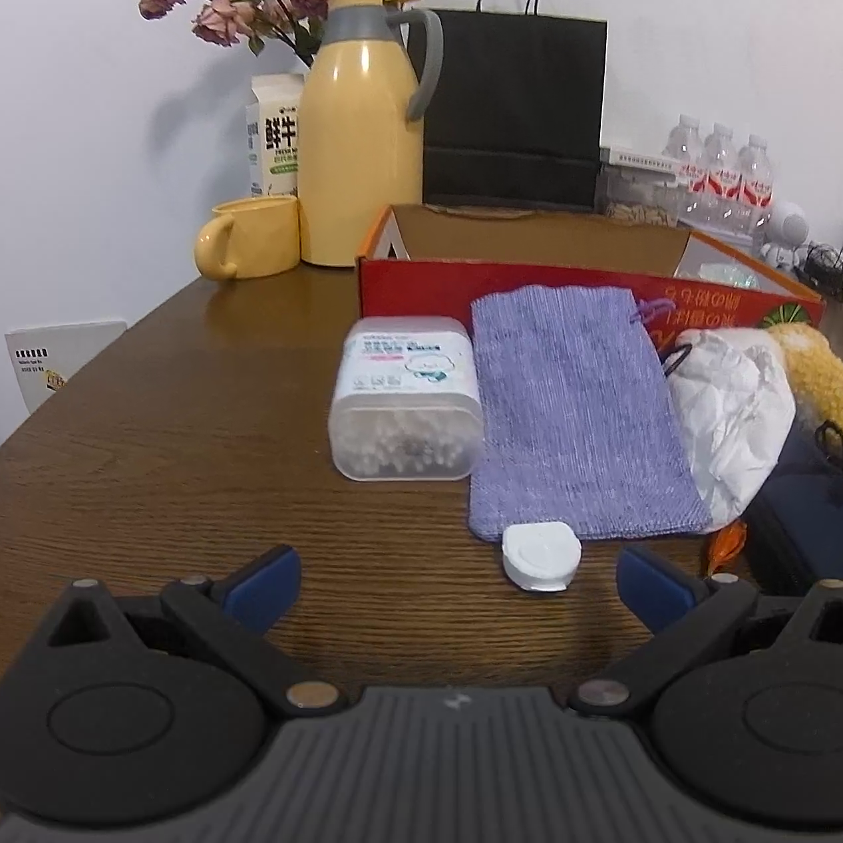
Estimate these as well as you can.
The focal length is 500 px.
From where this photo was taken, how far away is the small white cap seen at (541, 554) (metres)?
Roughly 0.167 m from the viewpoint.
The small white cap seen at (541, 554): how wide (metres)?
About 0.028 m, judging by the image.
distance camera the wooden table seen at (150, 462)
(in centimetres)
21.9 cm or so.
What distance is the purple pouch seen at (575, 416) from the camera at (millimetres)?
I'd estimate 226 mm.
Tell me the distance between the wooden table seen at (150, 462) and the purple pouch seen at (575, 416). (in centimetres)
I'd say 21.3 cm.
